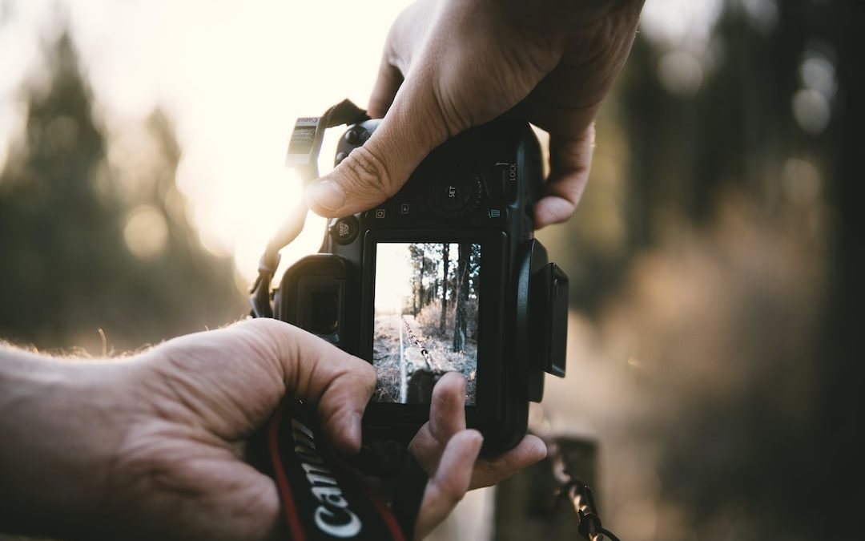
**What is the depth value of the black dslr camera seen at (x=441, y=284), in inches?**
11.1 inches.

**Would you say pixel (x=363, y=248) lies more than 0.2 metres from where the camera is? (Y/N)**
Y.

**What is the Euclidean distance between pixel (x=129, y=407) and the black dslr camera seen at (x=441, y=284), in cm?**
11.8 centimetres.

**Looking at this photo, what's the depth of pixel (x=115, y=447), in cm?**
22.1 centimetres.

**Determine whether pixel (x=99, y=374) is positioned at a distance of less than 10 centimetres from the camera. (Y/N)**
N.

